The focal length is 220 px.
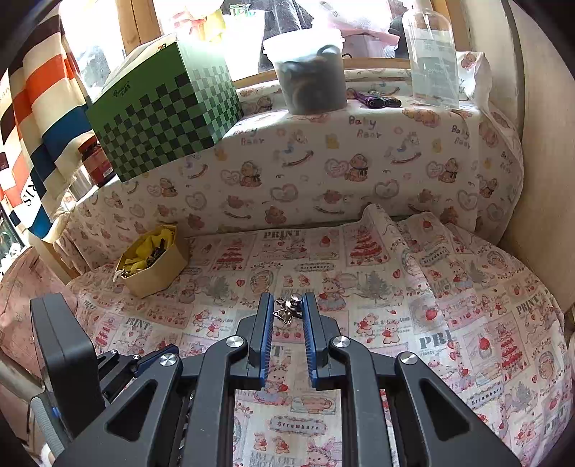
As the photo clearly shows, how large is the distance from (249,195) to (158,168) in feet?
0.46

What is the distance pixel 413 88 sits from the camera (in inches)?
8.39

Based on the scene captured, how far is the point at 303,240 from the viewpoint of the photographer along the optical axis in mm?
289

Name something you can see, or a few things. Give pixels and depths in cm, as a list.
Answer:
- overhanging checkered box (161, 111): 18.2 cm

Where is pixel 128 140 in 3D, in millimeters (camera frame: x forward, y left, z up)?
(205, 203, 130)

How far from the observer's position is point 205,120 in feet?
0.64

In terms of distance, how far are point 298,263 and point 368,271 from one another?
0.08 meters

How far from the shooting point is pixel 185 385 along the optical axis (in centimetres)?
6.1

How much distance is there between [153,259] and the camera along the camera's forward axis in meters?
0.29

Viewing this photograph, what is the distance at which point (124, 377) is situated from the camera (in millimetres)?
125

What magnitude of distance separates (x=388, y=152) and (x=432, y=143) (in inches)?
2.38

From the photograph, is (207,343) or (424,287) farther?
(207,343)

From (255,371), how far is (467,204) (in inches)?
12.71

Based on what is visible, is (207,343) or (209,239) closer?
(207,343)

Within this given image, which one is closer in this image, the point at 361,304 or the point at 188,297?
the point at 361,304

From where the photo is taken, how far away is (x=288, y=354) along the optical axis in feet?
0.59

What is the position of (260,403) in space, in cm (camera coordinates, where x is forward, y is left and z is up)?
(14.7, 2.3, -13.4)

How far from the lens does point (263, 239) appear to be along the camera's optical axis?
311mm
